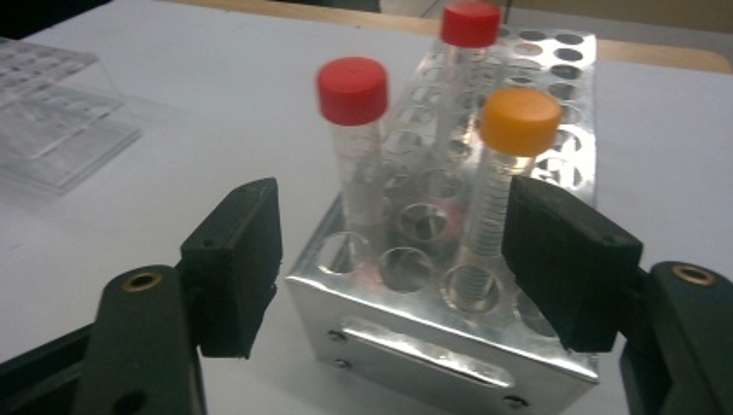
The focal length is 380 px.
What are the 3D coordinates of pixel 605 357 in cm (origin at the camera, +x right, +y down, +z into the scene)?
(11.7, 7.3, 18.1)

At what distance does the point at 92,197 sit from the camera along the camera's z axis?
10.75 inches

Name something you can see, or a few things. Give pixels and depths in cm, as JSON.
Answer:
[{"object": "orange-capped tube", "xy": [503, 184], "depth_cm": 10.1}]

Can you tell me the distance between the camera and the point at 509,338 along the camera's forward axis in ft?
0.373

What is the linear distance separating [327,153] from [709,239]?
25.6 cm

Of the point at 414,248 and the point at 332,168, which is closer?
the point at 414,248

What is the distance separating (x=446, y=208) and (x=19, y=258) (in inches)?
10.55

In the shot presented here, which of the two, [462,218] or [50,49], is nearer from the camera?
[462,218]

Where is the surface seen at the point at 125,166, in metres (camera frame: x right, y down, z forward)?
(-0.190, -0.032, 0.295)

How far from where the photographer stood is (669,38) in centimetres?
171.4

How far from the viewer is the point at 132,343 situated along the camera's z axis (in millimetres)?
54

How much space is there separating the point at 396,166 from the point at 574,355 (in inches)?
3.93

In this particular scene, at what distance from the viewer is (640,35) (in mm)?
1749

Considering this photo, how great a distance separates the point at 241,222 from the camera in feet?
0.258

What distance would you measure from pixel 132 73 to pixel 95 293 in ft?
0.940

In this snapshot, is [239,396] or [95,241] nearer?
[239,396]

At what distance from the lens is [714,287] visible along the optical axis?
0.063m

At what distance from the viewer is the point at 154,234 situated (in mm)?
246
